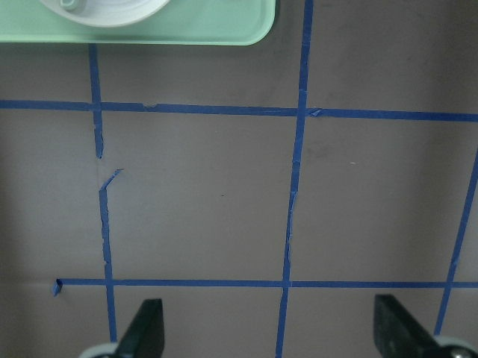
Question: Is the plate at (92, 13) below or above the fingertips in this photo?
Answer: The plate at (92, 13) appears above the fingertips in the photo.

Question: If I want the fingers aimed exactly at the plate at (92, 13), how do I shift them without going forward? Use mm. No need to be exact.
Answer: Translate 175 mm left and 216 mm up.

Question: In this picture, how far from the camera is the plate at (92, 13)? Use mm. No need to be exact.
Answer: Somewhere near 376 mm.

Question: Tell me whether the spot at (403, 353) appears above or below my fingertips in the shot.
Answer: In the shot, the spot at (403, 353) is below the fingertips.

